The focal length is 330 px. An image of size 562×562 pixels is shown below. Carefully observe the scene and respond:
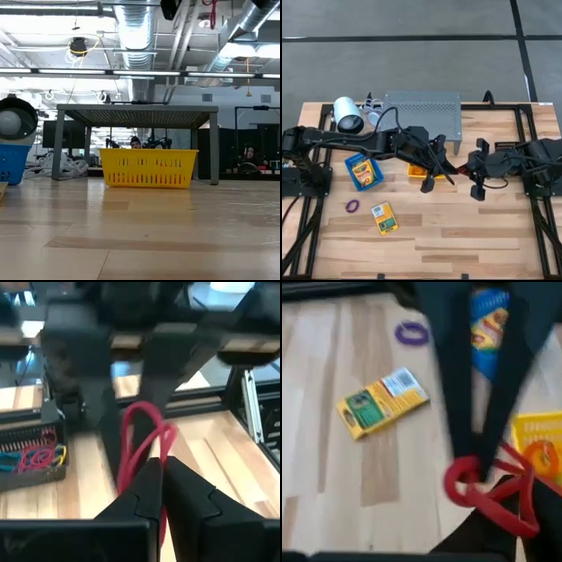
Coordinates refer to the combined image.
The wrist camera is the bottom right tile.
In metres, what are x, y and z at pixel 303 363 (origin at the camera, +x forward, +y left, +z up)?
(0.552, 0.178, 0.089)

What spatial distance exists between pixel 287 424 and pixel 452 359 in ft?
1.440

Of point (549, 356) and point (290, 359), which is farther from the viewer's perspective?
point (290, 359)

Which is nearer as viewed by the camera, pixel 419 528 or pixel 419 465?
pixel 419 528

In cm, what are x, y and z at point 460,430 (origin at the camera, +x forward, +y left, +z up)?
(9.0, -1.1, -0.2)

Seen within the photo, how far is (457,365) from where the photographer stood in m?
0.090

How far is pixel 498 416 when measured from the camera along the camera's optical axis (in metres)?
0.087

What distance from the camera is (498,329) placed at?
50.4cm

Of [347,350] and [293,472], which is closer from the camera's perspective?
[293,472]

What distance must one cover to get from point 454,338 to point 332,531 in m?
0.350

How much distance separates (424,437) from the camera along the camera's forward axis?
1.448 ft

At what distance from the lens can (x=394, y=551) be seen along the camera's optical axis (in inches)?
14.34

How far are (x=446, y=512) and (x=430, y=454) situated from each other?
8.0 cm

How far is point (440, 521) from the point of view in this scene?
1.226 ft

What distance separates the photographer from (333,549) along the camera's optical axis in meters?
0.377

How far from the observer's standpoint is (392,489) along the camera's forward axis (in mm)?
406

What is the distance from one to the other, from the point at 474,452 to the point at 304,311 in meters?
0.613
